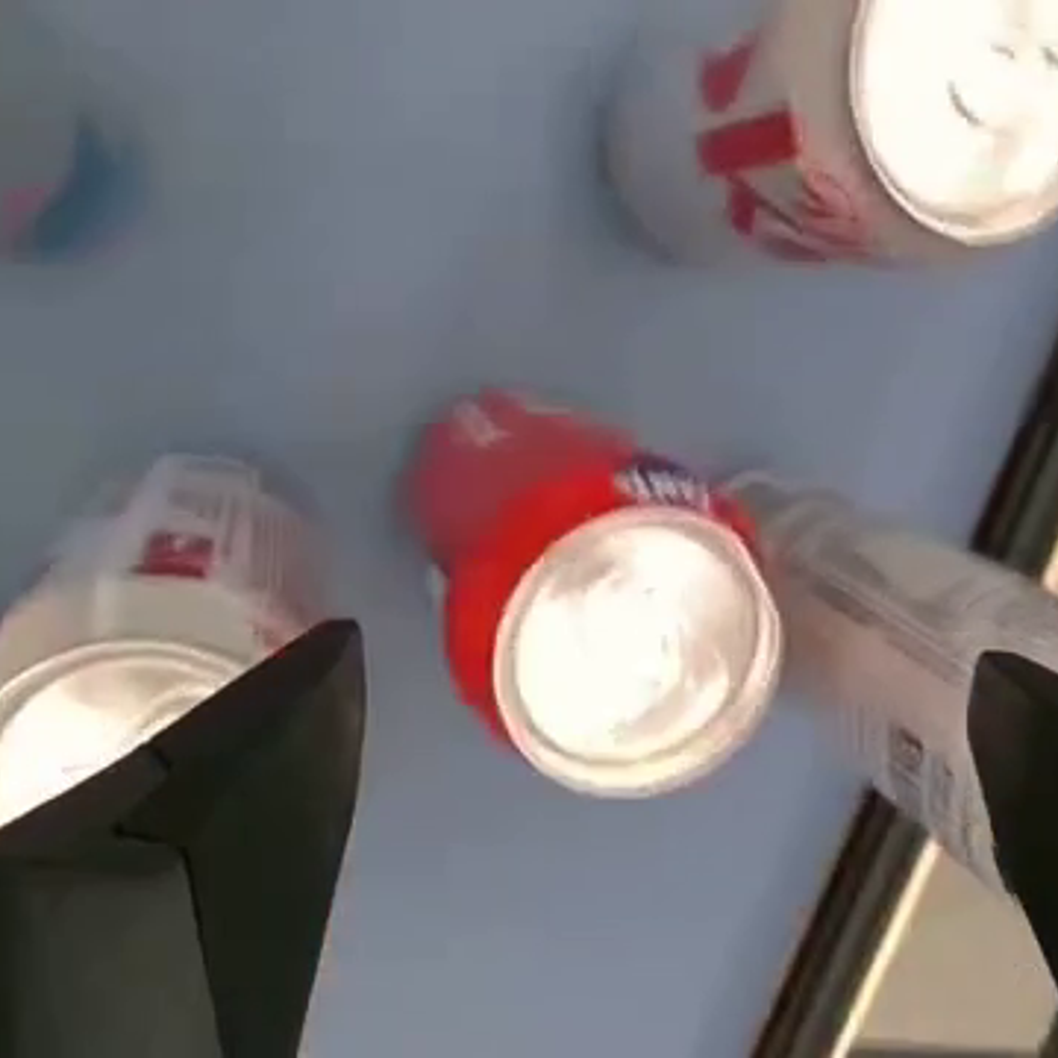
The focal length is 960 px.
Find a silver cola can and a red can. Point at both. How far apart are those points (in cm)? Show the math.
Silver cola can: at (880, 130), depth: about 14.9 cm
Red can: at (606, 606), depth: about 14.0 cm
Gap across the image: about 8.5 cm
Depth gap = 14.9 - 14.0 = 0.9 cm
Straight-line distance = sqrt(gap across the image^2 + depth gap^2) = sqrt(8.5^2 + 0.9^2) = 8.5 cm
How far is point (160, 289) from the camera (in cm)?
22.5
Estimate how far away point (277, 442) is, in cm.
24.1
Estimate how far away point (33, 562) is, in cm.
23.6
